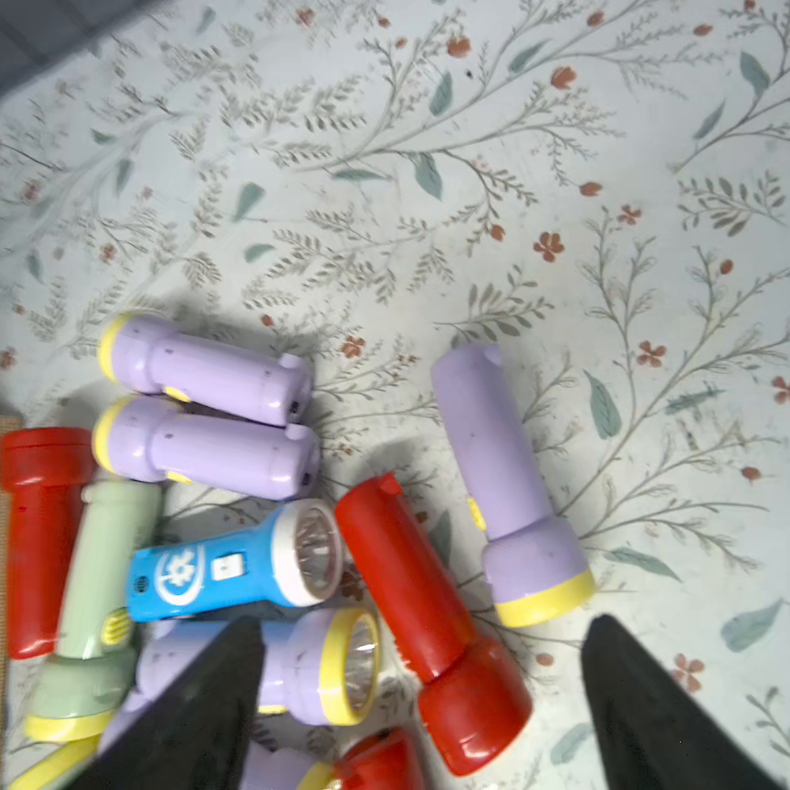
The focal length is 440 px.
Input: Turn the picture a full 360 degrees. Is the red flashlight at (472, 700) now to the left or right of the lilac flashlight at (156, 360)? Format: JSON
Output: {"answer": "right"}
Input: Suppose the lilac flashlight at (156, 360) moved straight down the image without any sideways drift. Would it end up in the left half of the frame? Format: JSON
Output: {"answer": "yes"}
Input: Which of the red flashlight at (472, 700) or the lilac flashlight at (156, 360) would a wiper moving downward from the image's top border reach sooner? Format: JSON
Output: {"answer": "the lilac flashlight"}
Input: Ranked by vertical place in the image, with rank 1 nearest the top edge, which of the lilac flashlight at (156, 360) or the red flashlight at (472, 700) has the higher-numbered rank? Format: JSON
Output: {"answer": "the red flashlight"}
